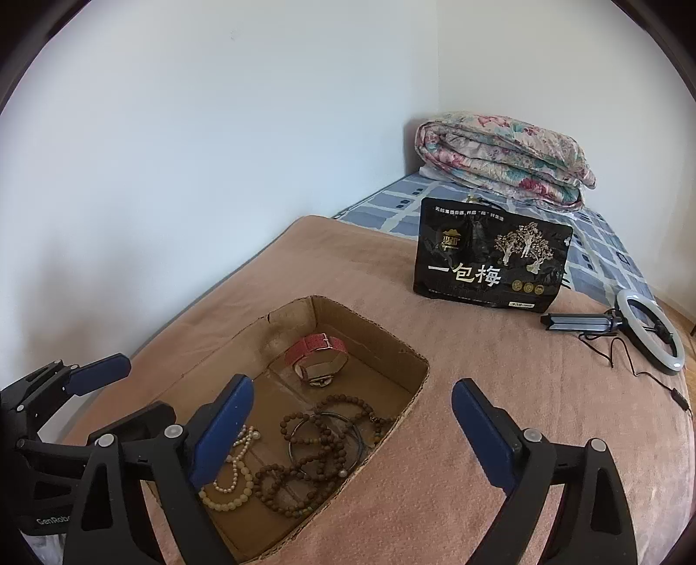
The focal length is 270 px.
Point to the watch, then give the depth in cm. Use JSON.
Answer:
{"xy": [317, 358], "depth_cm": 26.0}

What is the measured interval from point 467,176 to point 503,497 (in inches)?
40.31

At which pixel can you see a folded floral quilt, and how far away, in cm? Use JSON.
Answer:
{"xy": [505, 161], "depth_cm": 77.5}

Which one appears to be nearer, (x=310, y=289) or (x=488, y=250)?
(x=488, y=250)

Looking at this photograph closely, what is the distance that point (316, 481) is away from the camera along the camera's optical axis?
0.635ft

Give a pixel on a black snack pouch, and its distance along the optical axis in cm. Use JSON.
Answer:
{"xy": [491, 255], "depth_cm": 33.7}

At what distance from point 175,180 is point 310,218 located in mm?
316

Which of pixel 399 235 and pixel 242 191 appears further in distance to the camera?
pixel 399 235

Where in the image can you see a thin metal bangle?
(332,414)

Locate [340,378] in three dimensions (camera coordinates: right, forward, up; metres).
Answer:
(-0.011, 0.285, -0.084)

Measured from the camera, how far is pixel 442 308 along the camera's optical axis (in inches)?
14.77

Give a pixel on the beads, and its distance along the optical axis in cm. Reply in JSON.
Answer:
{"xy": [305, 461], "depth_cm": 20.8}

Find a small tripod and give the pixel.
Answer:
[653, 334]

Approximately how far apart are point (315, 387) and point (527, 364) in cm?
26.9

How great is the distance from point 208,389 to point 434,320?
0.297 metres

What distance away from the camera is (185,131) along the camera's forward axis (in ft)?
0.926

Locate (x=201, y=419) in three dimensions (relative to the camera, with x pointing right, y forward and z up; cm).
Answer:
(-5.0, 7.5, -4.0)

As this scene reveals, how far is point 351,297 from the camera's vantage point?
39.9 cm

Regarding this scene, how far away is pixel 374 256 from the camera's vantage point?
0.481 metres

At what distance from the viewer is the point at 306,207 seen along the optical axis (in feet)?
1.935

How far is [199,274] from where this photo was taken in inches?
15.90

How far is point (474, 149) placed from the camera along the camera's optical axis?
806 mm

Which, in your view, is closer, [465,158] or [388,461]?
[388,461]
